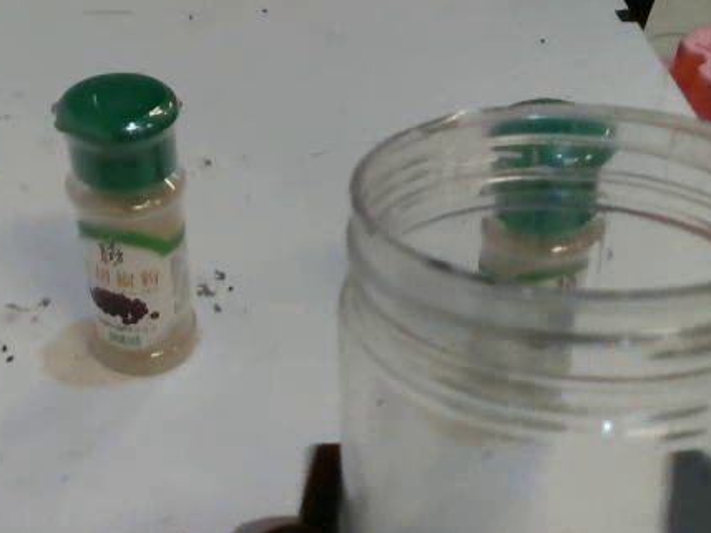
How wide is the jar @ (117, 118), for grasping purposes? Looks like 34 mm.
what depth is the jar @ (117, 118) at Depth: 302 mm.
